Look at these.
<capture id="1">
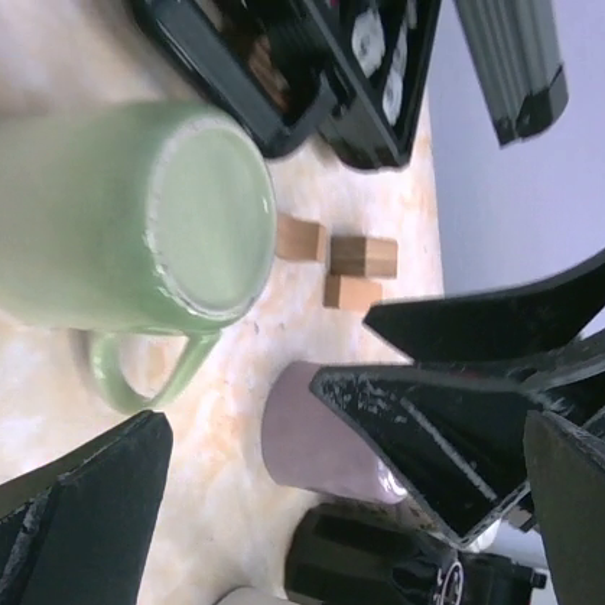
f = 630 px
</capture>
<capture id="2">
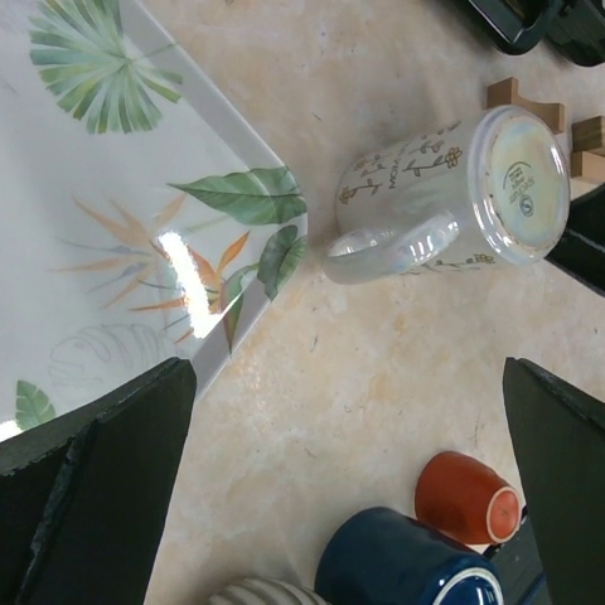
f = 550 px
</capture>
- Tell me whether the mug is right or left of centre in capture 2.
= right
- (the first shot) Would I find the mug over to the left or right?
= left
